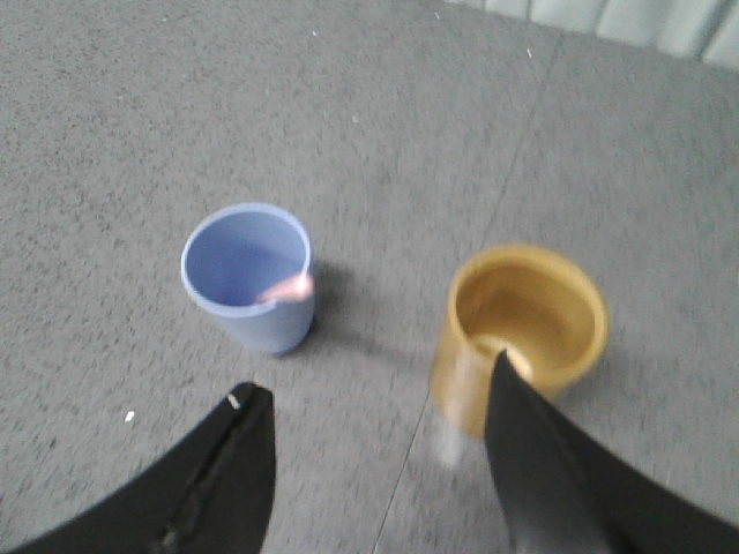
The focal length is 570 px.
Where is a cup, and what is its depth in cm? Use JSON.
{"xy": [522, 300], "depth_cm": 35.5}
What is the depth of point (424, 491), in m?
0.378
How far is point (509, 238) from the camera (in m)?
0.474
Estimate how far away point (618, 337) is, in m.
0.429
